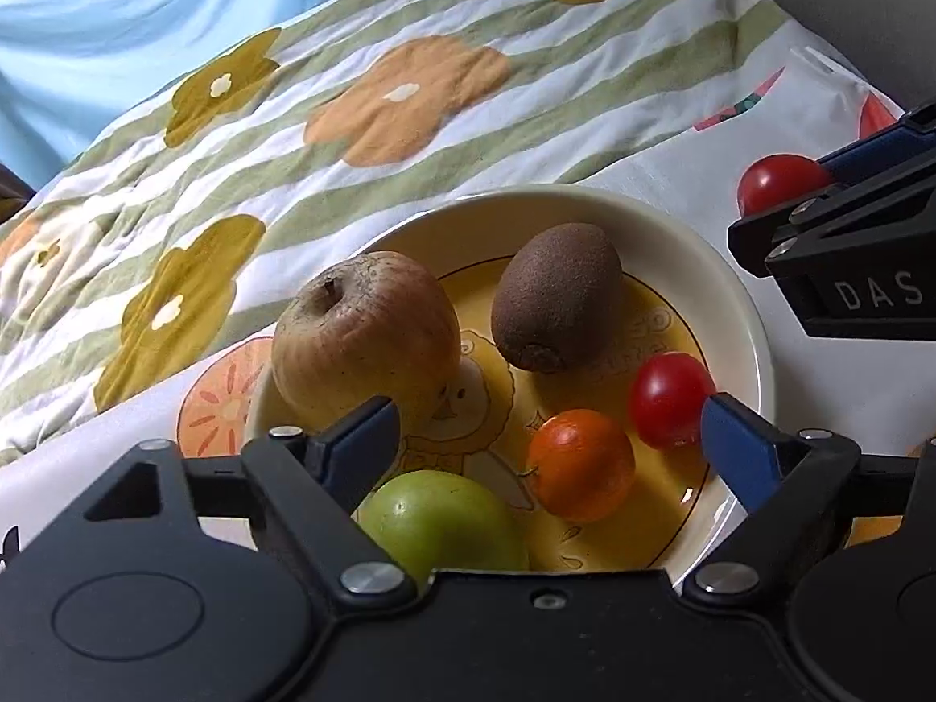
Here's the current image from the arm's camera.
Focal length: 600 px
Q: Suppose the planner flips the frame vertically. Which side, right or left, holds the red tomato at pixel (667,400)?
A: right
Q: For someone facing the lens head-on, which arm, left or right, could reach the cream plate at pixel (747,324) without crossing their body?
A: left
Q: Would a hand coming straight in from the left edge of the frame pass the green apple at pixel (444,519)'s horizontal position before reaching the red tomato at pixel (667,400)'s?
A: yes
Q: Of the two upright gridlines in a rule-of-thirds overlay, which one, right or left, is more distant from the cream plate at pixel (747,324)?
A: left
